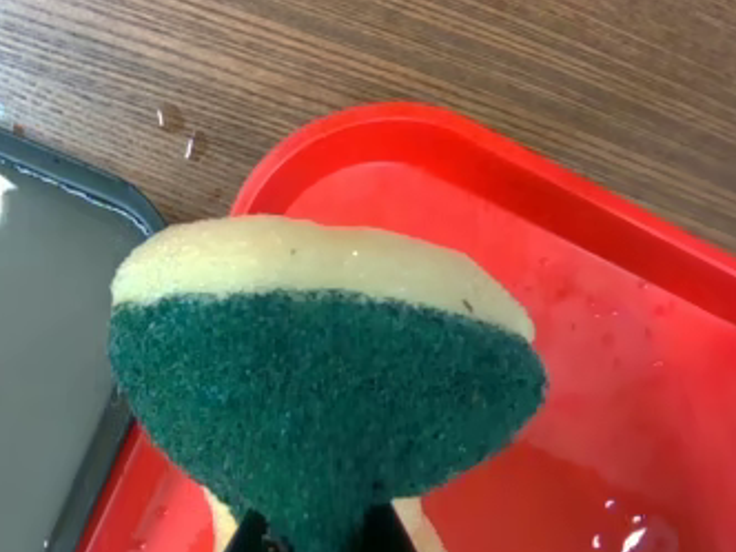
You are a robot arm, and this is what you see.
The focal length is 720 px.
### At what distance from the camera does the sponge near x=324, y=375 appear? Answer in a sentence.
The depth is 8.2 cm.

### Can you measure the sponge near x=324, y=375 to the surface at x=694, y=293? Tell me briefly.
Just about 18.2 cm.

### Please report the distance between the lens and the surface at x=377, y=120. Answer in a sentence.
The depth is 19.5 cm.

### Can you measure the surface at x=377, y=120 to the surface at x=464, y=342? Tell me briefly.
Somewhere around 12.0 cm.

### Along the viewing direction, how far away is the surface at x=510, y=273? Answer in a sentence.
The surface at x=510, y=273 sits about 22.1 cm away.

